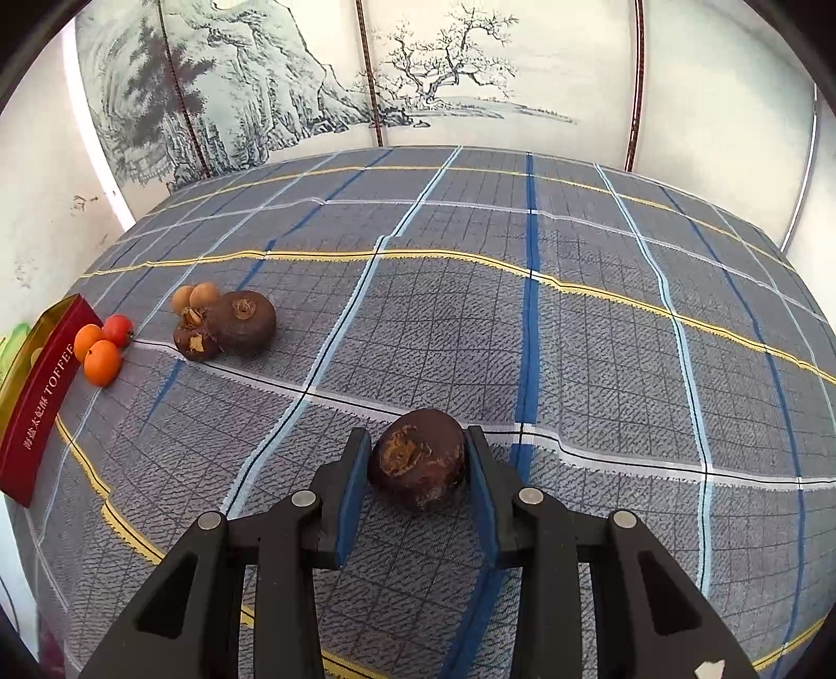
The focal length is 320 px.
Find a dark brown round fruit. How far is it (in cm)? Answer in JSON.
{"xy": [418, 460], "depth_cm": 10.3}
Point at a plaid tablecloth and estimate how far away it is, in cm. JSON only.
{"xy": [575, 324], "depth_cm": 16.6}
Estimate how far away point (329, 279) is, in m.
0.212
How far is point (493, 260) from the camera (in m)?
0.207
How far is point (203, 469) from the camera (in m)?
0.124
